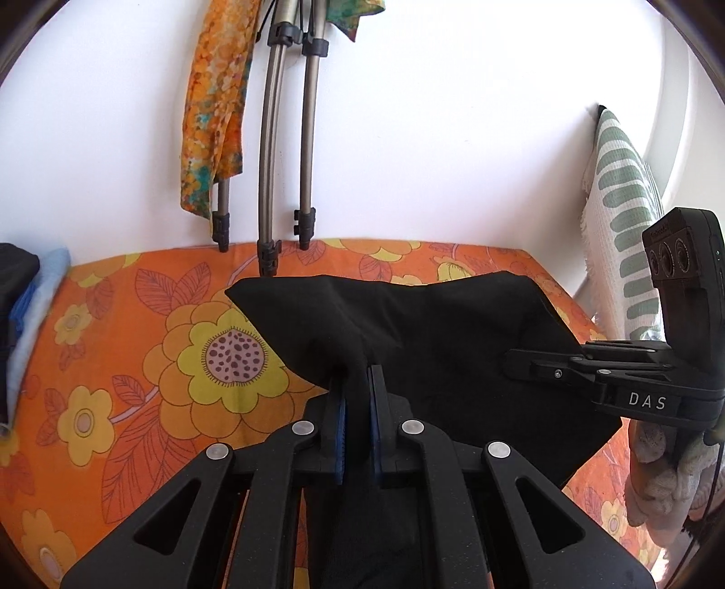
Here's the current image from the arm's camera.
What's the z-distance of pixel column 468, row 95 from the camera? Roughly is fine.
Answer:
around 28 cm
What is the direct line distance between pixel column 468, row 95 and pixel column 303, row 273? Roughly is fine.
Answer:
around 32 cm
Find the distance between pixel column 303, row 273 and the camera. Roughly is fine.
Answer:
around 31 cm
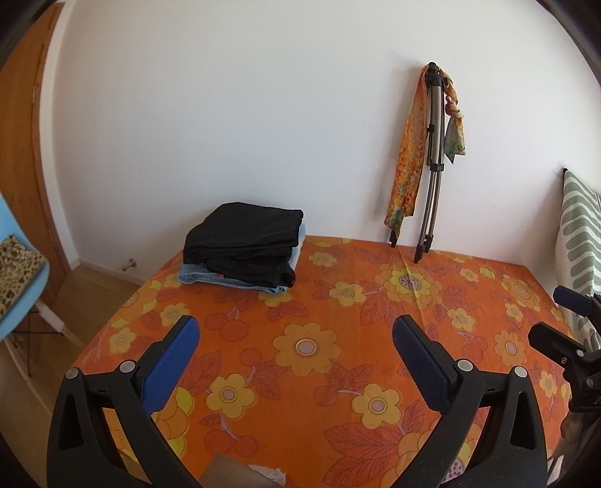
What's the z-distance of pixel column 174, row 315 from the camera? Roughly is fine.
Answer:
around 34 cm
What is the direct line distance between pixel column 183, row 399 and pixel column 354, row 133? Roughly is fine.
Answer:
around 61 cm
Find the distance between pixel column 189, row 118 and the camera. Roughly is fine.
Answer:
around 50 cm
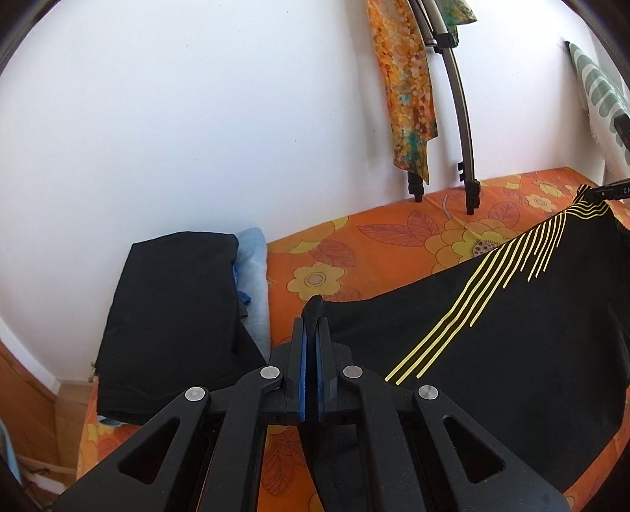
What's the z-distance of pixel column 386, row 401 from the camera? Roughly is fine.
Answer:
around 6 cm
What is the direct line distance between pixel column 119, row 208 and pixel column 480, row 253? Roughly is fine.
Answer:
around 50 cm
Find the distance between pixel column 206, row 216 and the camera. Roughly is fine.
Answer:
around 33 cm
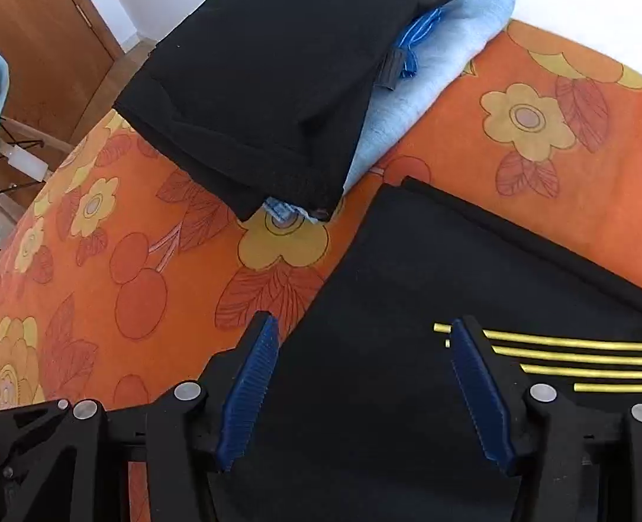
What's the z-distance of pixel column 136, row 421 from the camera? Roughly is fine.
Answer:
around 7 cm
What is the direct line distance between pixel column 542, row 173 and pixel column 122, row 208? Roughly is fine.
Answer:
around 30 cm
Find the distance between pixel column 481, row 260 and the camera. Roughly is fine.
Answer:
around 16 cm
